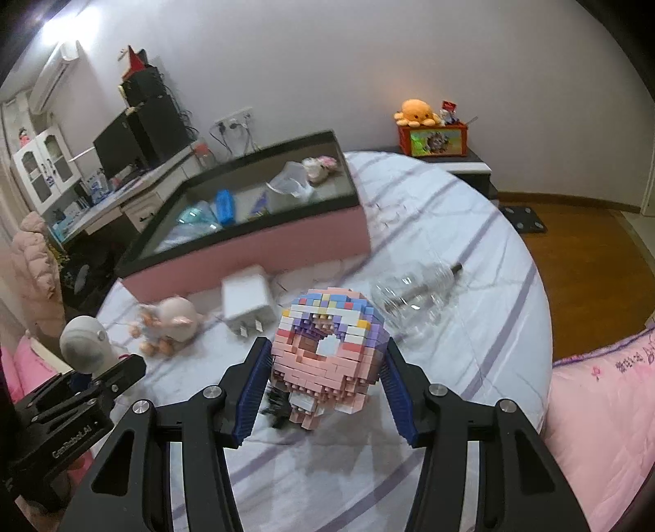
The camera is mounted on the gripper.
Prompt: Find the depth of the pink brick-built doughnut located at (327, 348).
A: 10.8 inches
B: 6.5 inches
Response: B

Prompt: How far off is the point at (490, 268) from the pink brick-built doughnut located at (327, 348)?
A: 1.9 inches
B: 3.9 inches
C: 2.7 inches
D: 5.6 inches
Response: D

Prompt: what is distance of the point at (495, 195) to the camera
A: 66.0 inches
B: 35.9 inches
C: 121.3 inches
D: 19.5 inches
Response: B

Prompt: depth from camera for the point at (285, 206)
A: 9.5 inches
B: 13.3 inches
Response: A

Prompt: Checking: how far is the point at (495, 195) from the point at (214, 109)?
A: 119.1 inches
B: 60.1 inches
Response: B

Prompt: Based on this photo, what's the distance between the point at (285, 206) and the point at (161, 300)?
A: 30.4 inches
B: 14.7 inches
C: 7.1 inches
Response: C

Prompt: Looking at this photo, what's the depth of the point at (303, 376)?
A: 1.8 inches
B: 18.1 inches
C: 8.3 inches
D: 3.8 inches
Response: D

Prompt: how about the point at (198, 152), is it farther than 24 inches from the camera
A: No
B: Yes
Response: B

